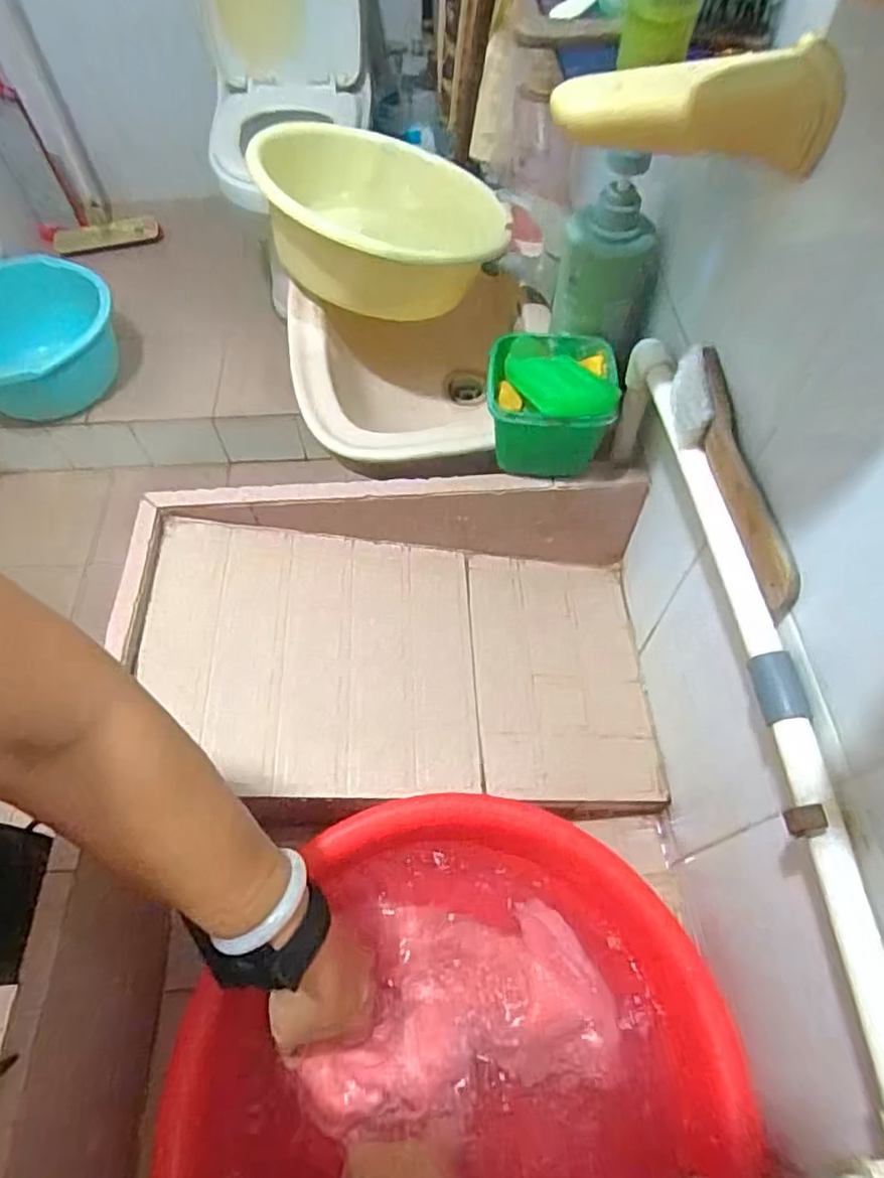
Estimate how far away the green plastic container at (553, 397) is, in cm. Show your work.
Endpoints: (553, 335), (553, 479)
Actual size ≈ 13.5 cm
Apparent size = 479 - 335 = 144 px
Focal length ≈ 630 px
Distance = focal length × actual size / apparent size = 630 × 13.5 / 144 = 59.1 cm
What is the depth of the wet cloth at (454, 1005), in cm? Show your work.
Endpoints: (288, 1065), (620, 1065)
Actual size ≈ 25.8 cm
Apparent size = 620 - 288 = 332 px
Distance = focal length × actual size / apparent size = 630 × 25.8 / 332 = 49.0 cm
